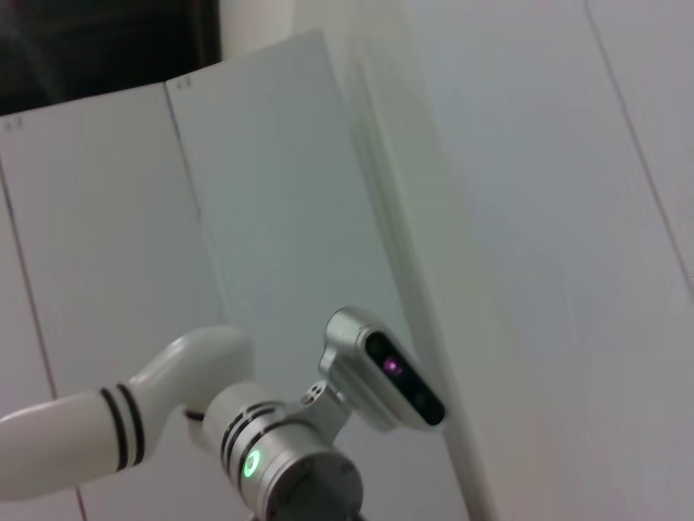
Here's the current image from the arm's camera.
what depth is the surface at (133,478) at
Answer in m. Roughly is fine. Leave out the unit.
1.31

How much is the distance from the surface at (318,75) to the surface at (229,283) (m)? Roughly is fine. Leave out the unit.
0.47

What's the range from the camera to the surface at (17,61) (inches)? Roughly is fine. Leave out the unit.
158

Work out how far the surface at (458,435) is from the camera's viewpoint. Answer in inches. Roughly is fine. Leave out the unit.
51

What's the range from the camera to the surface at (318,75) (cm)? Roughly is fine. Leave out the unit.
136

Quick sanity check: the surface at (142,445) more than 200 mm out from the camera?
yes

